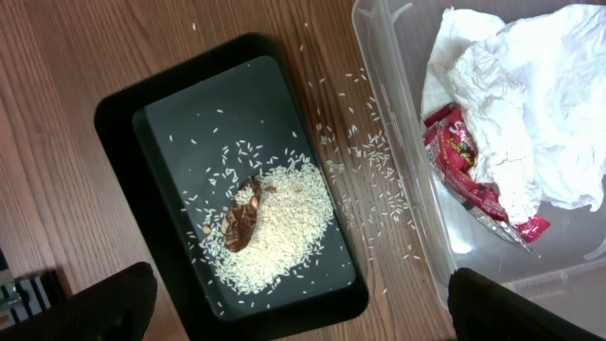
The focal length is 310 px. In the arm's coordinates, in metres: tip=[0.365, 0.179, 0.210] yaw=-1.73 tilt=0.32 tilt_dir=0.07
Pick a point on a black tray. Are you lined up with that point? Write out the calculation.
Black tray: at (232, 80)
Going straight down, the gripper lands at: (320, 175)
Gap right in the image ≈ -0.086 m
Gap up in the image ≈ 0.090 m
Image right, in the arm's axes = (cos(yaw), sin(yaw)) = (cos(-1.73), sin(-1.73)) = (-0.159, -0.987)
Image up, in the arm's axes = (-sin(yaw), cos(yaw)) = (0.987, -0.159)
Move = gap right * image right + gap up * image up = -0.086 * (-0.159, -0.987) + 0.090 * (0.987, -0.159) = (0.103, 0.071) m
New position = tip + move = (0.365, 0.179) + (0.103, 0.071) = (0.468, 0.250) m
Distance to move = sqrt(0.103^2 + 0.071^2) = 0.125 m
Lined up (within 0.02 m)? 0.125 >= 0.02, so no
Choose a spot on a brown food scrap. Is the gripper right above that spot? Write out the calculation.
Brown food scrap: at (240, 218)
Going straight down, the gripper lands at: (320, 175)
Gap right in the image ≈ -0.075 m
Gap up in the image ≈ -0.039 m
Image right, in the arm's axes = (cos(yaw), sin(yaw)) = (cos(-1.73), sin(-1.73)) = (-0.159, -0.987)
Image up, in the arm's axes = (-sin(yaw), cos(yaw)) = (0.987, -0.159)
Move = gap right * image right + gap up * image up = -0.075 * (-0.159, -0.987) + (-0.039) * (0.987, -0.159) = (-0.027, 0.080) m
New position = tip + move = (0.365, 0.179) + (-0.027, 0.080) = (0.338, 0.259) m
Distance to move = sqrt((-0.027)^2 + 0.080^2) = 0.084 m
Lined up (within 0.02 m)? 0.084 >= 0.02, so no
